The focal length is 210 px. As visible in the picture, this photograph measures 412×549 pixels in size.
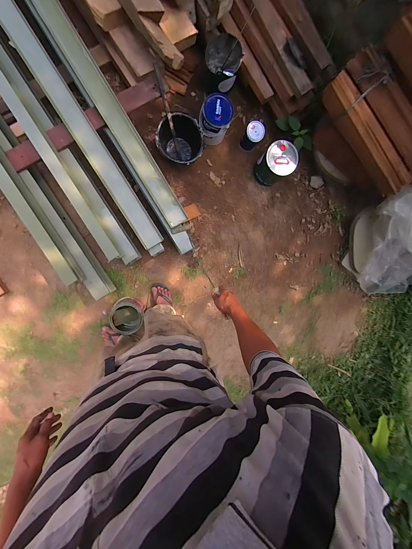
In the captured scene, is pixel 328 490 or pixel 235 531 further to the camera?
pixel 328 490

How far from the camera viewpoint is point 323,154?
49.08 inches

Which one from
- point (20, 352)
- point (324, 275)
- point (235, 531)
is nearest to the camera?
point (235, 531)

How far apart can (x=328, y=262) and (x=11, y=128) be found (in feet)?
6.567

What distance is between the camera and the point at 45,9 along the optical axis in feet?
3.245

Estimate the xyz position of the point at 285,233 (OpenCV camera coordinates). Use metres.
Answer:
(0.529, -0.270, 1.424)

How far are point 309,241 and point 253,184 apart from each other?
54.0 cm

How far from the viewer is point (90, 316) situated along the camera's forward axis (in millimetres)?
1256

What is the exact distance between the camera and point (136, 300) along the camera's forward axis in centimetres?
118.7

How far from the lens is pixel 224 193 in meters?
1.350

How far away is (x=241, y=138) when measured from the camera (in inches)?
51.87

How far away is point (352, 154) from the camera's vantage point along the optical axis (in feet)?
3.889

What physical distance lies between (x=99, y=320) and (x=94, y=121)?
1021 mm

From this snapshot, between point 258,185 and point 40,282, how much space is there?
4.652 ft

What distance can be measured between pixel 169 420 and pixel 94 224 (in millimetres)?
894

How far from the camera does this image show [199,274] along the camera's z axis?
135.1cm

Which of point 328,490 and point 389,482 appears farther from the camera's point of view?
point 389,482

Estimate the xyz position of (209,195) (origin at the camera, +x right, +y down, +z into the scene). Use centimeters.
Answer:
(2.3, -49.4, 134.1)

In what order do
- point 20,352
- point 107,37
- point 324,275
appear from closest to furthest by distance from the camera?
point 107,37 → point 20,352 → point 324,275

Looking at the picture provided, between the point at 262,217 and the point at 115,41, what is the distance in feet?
3.723

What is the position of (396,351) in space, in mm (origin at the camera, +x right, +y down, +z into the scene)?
(1559, 635, 1759)

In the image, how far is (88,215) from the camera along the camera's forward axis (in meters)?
0.917

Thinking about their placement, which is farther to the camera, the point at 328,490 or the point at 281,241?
the point at 281,241
